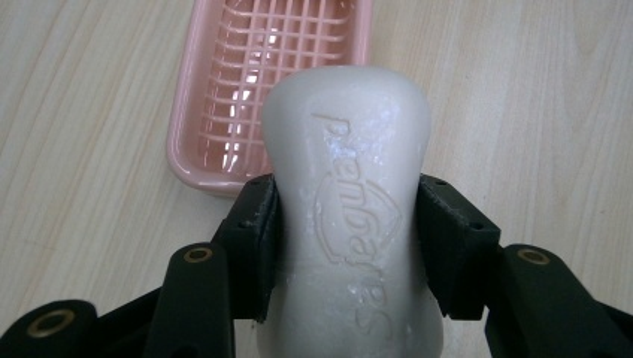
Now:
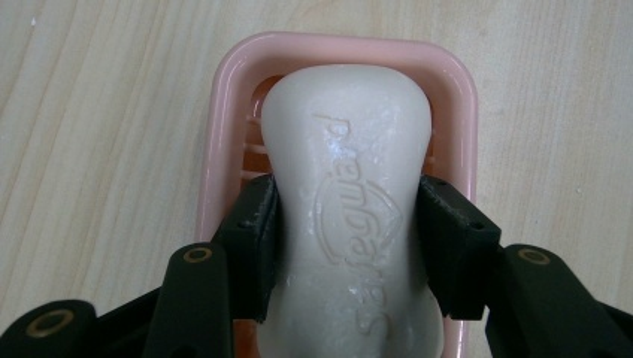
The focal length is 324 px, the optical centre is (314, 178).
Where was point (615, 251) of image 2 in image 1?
[495, 120]
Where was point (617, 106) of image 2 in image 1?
[499, 19]
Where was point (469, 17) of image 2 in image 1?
out of view
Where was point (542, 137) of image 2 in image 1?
[442, 39]
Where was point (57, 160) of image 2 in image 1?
[93, 47]
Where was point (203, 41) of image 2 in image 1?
out of view
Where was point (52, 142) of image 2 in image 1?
[91, 35]
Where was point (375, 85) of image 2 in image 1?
moved
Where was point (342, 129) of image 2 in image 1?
moved
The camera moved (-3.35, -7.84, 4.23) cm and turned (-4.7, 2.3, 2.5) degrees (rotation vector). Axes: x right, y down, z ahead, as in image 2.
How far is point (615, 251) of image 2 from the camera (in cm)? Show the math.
Match in image 1: (495, 120)
Lens distortion: small
Without the rotation = (495, 120) rotated by (4.7, -2.3, -2.5) degrees = (478, 86)
Shift in y = 86 - 251 = -165 px
Pixels from centre = 86 - 178 = -92 px
Depth = (focal length · move down - pixels from centre · move ahead) / shift = (324 · (-7.84) - (-92) · 4.23) / (-165) = (-2540.16 - (-389.16)) / (-165) = -2151 / (-165) = 13.0 cm
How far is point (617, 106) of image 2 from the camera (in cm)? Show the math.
Match in image 1: (499, 19)
Lens distortion: small
Without the rotation = (499, 19) rotated by (4.7, -2.3, -2.5) degrees = (482, -19)
Shift in x = 482 - 617 = -135 px
Pixels from centre = 482 - 314 = 168 px
Depth = (focal length · move right - pixels from centre · move ahead) / shift = (324 · (-3.35) - 168 · 4.23) / (-135) = (-1085.4 - 710.64) / (-135) = -1796.04 / (-135) = 13.3 cm
